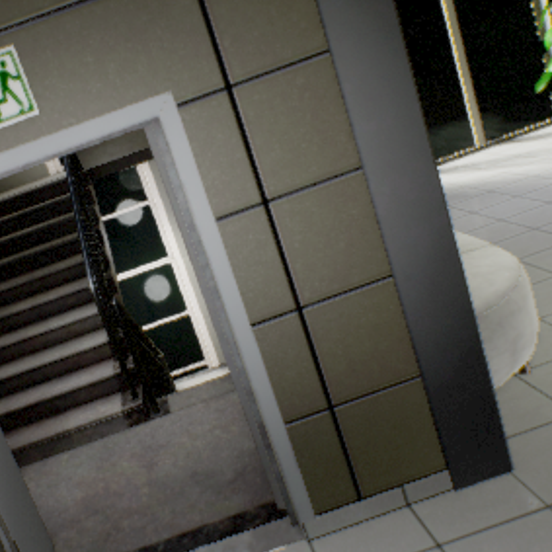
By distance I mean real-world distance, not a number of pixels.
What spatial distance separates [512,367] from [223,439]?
1742 millimetres

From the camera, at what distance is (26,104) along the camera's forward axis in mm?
2293

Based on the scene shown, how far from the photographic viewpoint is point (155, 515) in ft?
11.6

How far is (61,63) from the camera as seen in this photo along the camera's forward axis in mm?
2320

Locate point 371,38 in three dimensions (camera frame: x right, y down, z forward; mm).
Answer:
(356, -960, 2579)

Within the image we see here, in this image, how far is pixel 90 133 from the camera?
2.40 m

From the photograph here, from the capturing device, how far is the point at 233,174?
260cm

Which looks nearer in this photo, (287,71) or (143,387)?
(287,71)

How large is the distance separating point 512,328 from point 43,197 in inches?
193

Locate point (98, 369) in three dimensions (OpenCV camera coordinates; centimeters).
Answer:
(-145, 75, 486)

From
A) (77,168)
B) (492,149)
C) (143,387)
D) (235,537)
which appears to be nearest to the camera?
(235,537)

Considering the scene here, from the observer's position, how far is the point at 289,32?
99.2 inches

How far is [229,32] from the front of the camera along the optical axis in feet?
8.07

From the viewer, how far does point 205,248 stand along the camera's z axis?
2634mm

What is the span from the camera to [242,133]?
2.57 metres

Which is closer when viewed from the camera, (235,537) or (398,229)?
(398,229)

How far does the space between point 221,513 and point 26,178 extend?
6224mm

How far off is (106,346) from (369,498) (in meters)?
2.64

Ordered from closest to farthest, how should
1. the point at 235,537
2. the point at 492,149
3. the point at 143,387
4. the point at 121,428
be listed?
the point at 235,537, the point at 121,428, the point at 143,387, the point at 492,149

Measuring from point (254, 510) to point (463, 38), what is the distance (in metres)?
8.01

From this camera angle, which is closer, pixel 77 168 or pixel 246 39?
pixel 246 39

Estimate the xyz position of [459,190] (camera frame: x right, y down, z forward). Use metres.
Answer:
(2.09, -1.05, 8.01)

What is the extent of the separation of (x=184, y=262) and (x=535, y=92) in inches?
205
